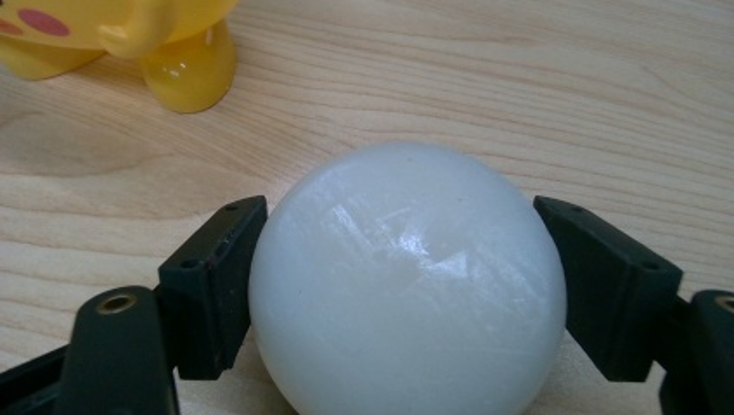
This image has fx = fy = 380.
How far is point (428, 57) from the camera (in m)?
0.149
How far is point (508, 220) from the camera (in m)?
0.072
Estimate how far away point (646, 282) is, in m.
0.065
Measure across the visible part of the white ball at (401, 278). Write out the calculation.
True span ≈ 6.0 cm
Edges: (251, 278), (561, 278)
Span in pixels = 561 − 251 = 310 px
